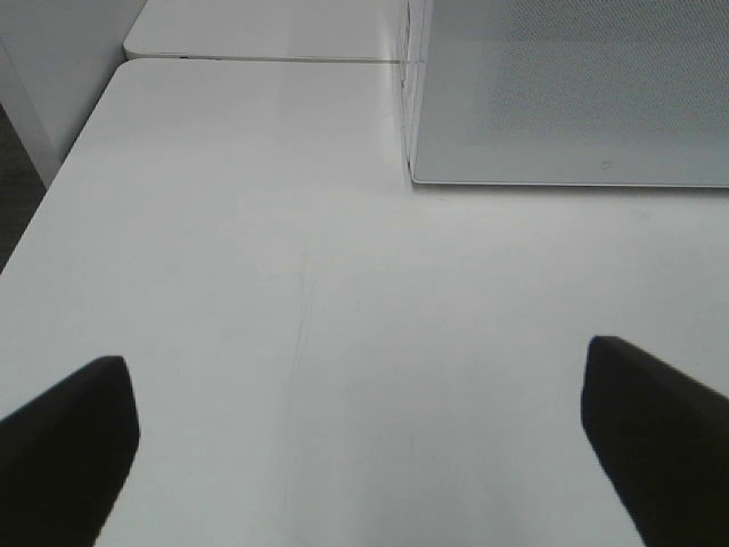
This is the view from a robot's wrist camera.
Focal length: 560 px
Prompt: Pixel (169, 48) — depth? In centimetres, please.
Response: ~71.6 cm

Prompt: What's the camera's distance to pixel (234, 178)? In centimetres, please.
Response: ~55.3 cm

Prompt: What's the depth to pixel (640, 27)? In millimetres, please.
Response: ~423 mm

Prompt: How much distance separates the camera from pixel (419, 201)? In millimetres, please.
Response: ~533 mm

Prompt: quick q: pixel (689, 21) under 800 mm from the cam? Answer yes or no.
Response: yes

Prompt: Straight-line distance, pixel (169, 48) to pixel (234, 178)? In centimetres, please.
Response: ~27.2 cm

